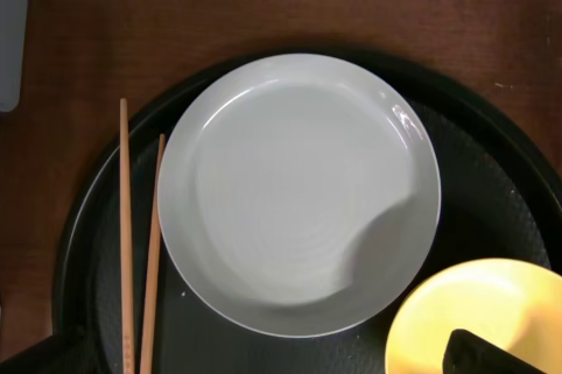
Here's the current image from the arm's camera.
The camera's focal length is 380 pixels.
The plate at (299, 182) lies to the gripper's right.
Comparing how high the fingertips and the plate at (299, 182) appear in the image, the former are lower.
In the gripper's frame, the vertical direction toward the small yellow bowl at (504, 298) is down.
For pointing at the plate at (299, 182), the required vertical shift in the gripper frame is down.
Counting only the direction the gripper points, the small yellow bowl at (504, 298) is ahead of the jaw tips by 0.128 m.
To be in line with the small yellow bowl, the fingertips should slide 0.154 m right.
